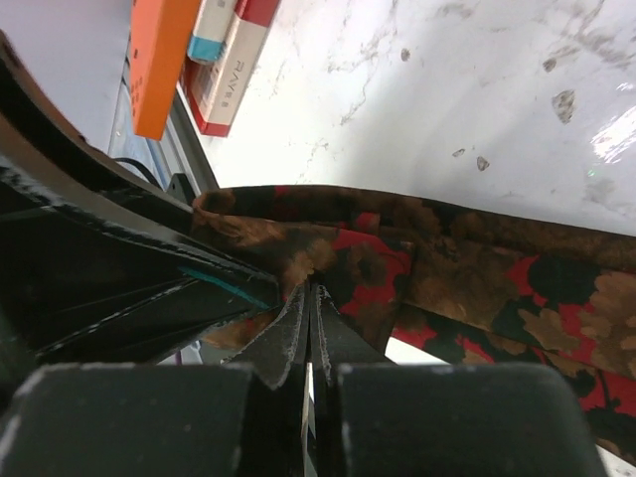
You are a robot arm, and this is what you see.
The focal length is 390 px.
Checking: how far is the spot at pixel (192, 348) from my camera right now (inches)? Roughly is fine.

Looking through the camera, the spot at pixel (192, 348) is about 16 inches away.

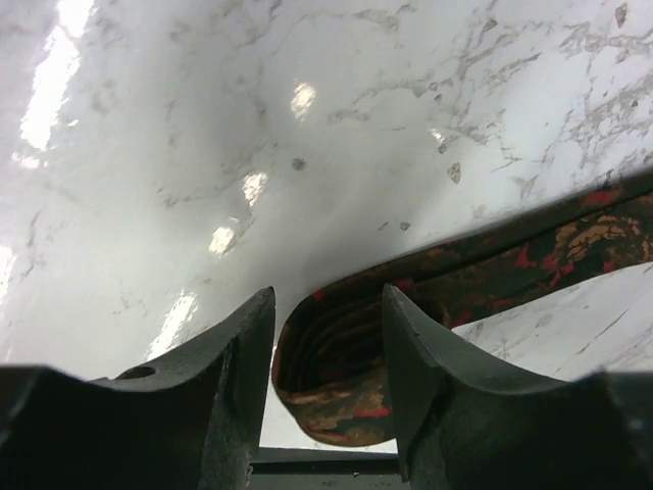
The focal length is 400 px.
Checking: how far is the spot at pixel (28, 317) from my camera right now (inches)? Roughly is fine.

Looking through the camera, the spot at pixel (28, 317) is about 6 inches away.

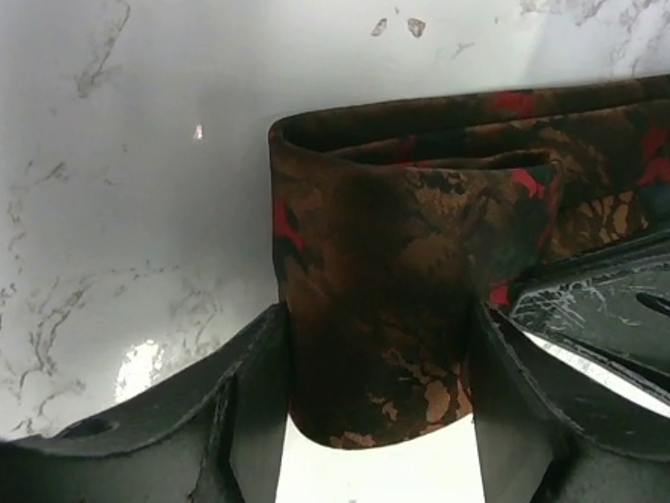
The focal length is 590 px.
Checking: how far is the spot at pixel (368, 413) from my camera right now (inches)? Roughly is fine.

Looking through the camera, the spot at pixel (368, 413) is about 6 inches away.

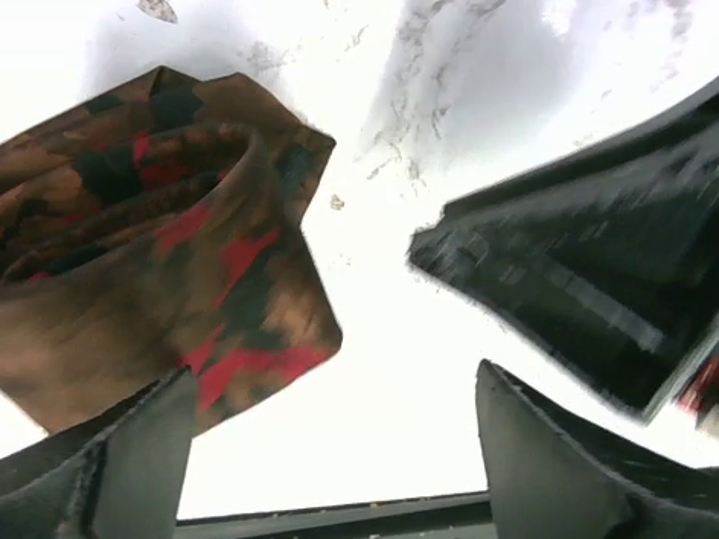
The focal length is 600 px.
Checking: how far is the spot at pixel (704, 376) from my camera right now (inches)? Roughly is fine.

Looking through the camera, the spot at pixel (704, 376) is about 6 inches away.

